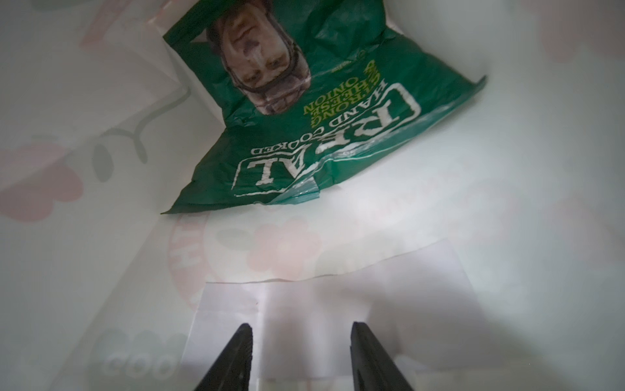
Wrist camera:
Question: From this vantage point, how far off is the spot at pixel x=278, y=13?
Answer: 19.7 centimeters

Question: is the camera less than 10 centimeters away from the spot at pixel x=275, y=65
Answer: no

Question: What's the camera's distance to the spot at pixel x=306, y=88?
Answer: 22.8 centimeters

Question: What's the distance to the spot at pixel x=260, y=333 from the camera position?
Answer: 17.5 centimeters

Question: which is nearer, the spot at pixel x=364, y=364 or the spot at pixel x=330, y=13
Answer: the spot at pixel x=364, y=364

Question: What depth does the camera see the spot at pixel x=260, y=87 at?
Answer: 23.2 centimeters

